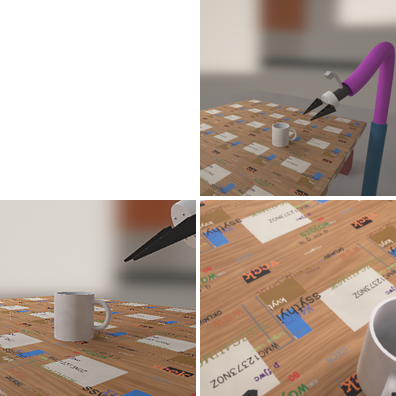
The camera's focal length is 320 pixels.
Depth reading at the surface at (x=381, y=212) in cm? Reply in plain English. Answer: The surface at (x=381, y=212) sits about 52 centimetres away.
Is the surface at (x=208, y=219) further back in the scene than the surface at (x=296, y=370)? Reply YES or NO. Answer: YES
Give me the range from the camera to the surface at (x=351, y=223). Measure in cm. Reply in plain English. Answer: Maybe 50 centimetres.
